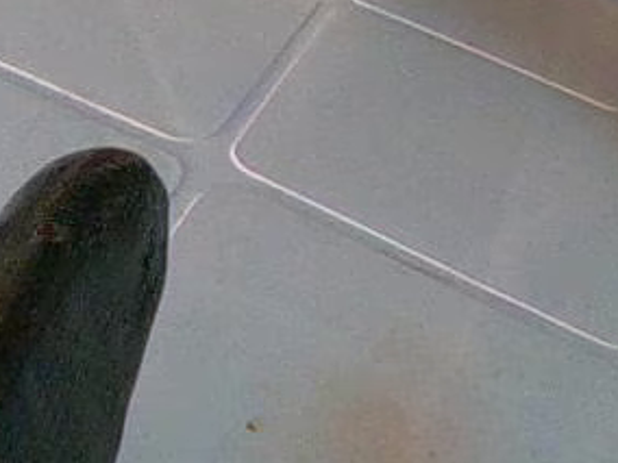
The real-world distance between the spot at pixel 495,446 and the spot at pixel 488,181 is approximately 3.3 in.
The depth of the spot at pixel 488,181 is 8.9 in.
Depth-wise, the spot at pixel 545,251 exceeds the spot at pixel 577,383 by 1.2 in.
